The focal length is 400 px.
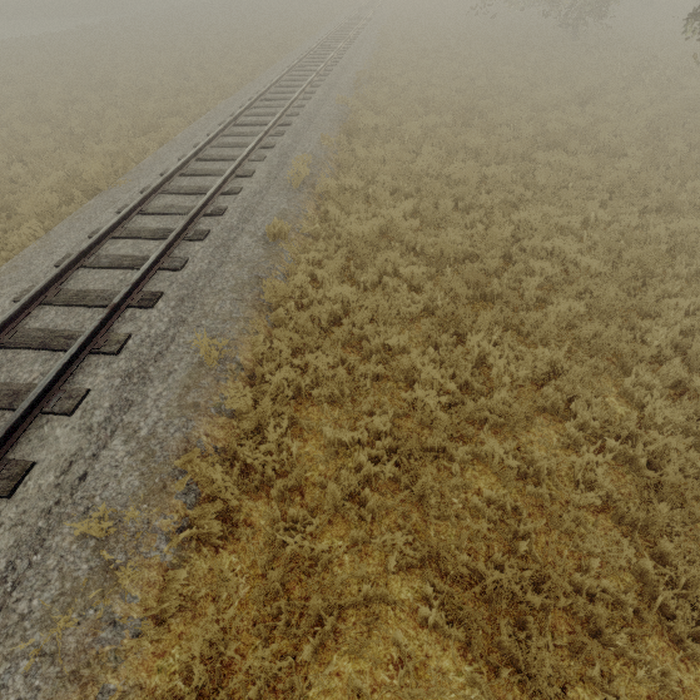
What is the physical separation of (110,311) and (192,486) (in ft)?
10.8

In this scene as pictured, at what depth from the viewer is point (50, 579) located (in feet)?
13.3

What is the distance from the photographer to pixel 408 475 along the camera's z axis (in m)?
4.89

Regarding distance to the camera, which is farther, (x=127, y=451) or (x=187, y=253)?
(x=187, y=253)

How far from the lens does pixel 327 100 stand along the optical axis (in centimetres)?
1622

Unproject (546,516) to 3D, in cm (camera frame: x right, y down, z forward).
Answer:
(234, 197, 468)

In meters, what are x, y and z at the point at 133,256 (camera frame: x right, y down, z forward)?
(-4.16, -1.82, 7.90)

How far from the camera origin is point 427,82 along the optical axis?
1807 cm

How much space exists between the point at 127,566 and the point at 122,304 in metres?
4.19

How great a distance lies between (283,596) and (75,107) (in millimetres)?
21143

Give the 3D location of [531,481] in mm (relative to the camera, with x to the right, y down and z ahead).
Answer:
(2303, 1659, 4990)

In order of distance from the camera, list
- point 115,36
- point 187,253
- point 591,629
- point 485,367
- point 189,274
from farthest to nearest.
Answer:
1. point 115,36
2. point 187,253
3. point 189,274
4. point 485,367
5. point 591,629

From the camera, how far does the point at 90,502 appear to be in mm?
4598

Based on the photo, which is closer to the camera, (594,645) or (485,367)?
(594,645)

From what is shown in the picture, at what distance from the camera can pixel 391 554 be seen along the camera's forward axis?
4153 mm

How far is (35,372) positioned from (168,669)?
14.2 feet

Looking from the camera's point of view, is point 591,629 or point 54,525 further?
point 54,525

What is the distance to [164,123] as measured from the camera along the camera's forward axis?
15404 millimetres

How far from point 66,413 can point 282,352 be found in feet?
9.36

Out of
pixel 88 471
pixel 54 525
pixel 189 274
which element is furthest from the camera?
pixel 189 274

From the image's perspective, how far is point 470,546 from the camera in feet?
14.8

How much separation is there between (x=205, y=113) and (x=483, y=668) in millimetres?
20055

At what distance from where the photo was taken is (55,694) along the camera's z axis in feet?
11.4
